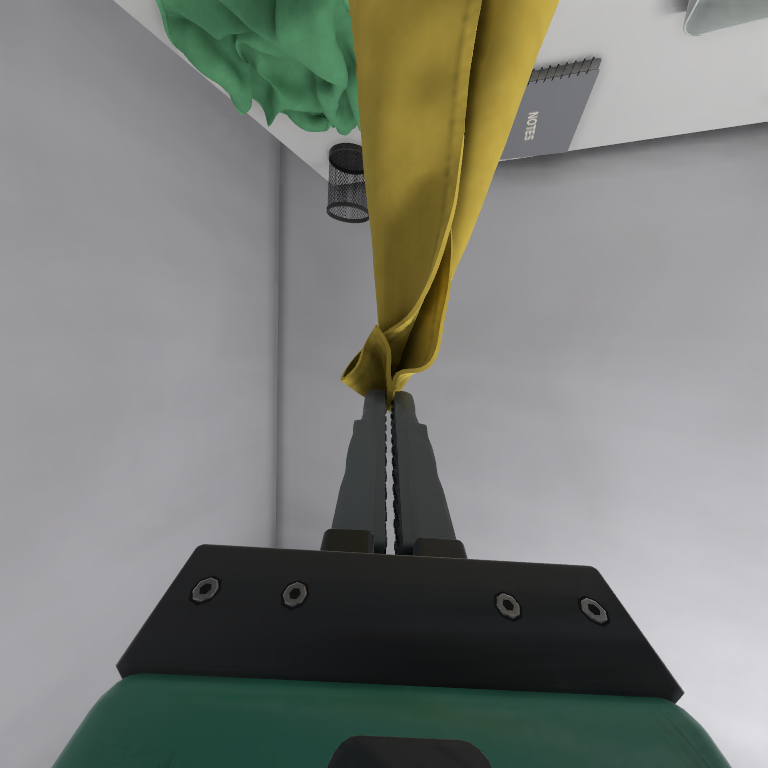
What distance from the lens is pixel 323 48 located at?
11.33 inches

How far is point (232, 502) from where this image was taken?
0.728 meters

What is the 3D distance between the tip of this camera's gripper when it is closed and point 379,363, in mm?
24

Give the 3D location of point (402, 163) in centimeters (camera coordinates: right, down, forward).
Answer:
(1.0, -11.7, 15.3)

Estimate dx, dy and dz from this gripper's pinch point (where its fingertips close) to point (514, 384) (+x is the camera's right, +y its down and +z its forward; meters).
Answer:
(0.249, -0.010, 0.386)

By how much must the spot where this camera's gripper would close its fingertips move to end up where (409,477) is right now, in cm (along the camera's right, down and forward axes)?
(0.6, 1.9, -7.3)

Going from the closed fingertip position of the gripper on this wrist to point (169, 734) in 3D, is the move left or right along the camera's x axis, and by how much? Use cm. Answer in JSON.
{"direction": "left", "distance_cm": 2.8}

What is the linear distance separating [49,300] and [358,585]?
1.939 ft

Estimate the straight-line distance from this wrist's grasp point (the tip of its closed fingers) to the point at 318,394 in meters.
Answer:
0.611

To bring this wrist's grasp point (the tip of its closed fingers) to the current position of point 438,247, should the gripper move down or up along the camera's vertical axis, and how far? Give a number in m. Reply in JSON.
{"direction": "up", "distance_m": 0.082}

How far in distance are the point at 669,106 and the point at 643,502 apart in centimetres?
57.6

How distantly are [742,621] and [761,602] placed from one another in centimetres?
4.4

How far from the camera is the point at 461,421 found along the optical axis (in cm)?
60.6

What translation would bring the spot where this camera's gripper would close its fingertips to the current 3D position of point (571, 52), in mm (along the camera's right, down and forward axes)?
(196, -363, 136)

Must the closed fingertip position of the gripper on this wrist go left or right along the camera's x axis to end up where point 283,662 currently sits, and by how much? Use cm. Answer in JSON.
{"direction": "left", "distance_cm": 1.7}

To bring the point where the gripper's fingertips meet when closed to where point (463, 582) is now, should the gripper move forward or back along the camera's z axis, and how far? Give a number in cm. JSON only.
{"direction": "back", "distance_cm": 11.5}

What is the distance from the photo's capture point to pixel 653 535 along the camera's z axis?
49.5cm

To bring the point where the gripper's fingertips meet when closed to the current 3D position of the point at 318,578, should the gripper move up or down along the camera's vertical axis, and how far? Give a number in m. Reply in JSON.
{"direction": "down", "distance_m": 0.024}

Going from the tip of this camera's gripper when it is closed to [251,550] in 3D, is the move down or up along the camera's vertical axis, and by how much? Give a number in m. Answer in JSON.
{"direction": "down", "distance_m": 0.021}

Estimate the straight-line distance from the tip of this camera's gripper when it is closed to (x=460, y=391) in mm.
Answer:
458
